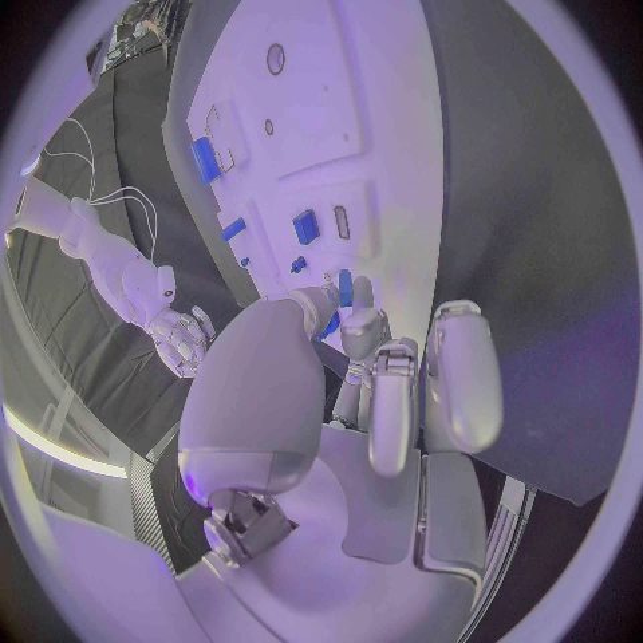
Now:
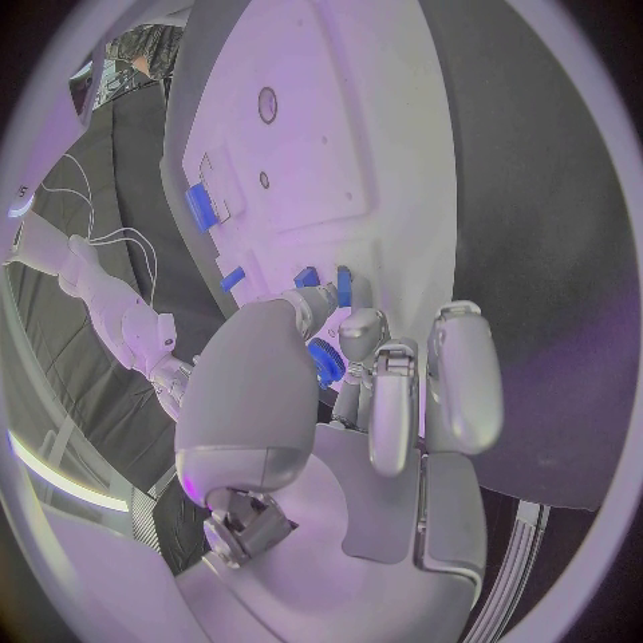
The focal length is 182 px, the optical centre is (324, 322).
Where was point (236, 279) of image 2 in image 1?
[236, 230]
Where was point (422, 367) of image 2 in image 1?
[412, 313]
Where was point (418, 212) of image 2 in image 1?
[408, 155]
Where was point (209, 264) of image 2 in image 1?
[209, 220]
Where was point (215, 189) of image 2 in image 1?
[220, 139]
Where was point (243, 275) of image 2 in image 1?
[243, 226]
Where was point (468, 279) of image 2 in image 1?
[455, 222]
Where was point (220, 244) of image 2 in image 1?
[221, 197]
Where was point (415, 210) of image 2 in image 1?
[406, 154]
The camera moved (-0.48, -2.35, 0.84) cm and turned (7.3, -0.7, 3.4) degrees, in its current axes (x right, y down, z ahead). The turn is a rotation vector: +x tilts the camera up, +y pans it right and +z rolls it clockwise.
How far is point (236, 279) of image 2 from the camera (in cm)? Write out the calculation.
Match in image 1: (236, 230)
Lens distortion: too large to triangulate
Depth by eye ≈ 25.0 cm
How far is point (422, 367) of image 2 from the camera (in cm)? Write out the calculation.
Match in image 1: (412, 313)
Lens distortion: too large to triangulate
Depth by eye ≈ 14.4 cm
